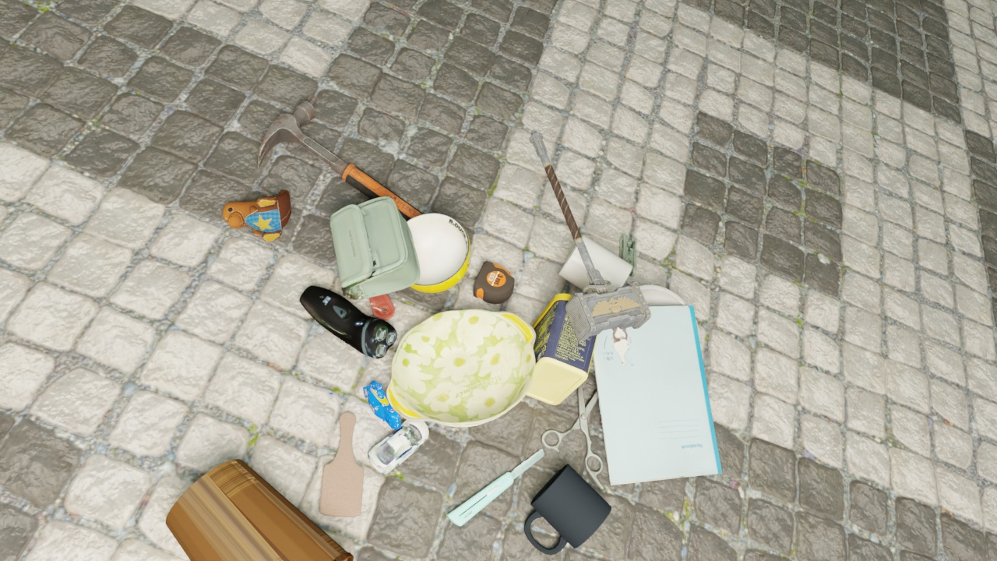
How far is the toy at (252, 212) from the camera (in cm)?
103.2
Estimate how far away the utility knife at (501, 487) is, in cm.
93.8
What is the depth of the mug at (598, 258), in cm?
113.7
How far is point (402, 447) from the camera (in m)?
0.907
